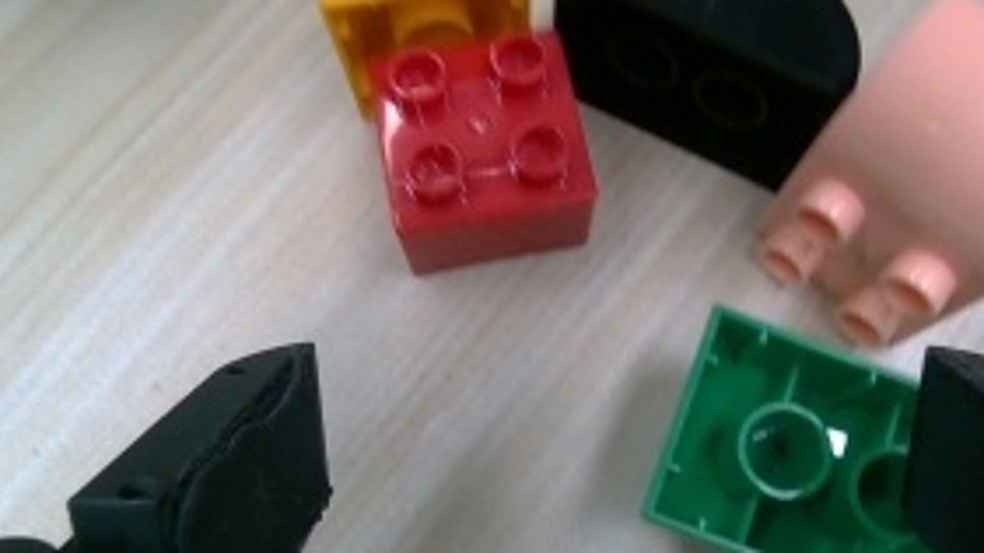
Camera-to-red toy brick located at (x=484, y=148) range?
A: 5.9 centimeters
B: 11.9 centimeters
B
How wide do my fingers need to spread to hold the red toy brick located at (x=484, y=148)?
3.1 centimeters
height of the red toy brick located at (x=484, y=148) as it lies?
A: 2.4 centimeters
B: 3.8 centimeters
A
